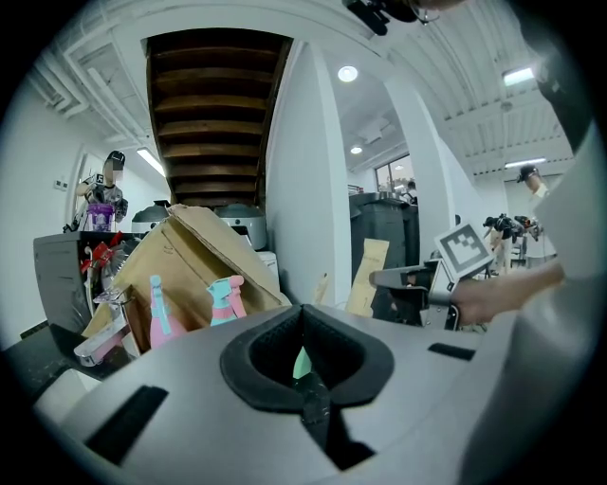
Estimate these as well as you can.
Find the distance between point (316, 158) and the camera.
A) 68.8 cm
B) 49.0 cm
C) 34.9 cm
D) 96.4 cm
A)
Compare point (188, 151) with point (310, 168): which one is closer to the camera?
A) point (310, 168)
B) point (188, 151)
A)
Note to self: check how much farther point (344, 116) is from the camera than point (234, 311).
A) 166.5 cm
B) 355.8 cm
B)
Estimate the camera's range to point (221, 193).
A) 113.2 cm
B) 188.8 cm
B)
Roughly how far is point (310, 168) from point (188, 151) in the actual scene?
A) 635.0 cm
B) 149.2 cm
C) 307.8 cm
B)
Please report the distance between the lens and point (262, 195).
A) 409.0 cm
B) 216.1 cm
B)
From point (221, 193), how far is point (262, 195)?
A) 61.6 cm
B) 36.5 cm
A)
